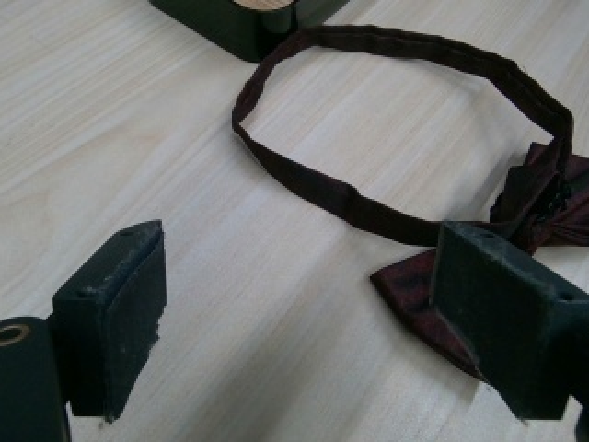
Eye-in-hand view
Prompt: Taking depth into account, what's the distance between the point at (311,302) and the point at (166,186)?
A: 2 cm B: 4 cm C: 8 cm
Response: C

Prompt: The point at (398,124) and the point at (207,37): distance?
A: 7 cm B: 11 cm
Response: B

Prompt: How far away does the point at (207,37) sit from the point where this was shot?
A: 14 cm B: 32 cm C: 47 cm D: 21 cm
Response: D

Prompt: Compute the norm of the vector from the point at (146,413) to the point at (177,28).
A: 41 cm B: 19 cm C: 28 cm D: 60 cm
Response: B

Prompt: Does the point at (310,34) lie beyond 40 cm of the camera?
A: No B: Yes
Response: A

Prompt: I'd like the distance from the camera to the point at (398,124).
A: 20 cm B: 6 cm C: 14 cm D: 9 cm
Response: A

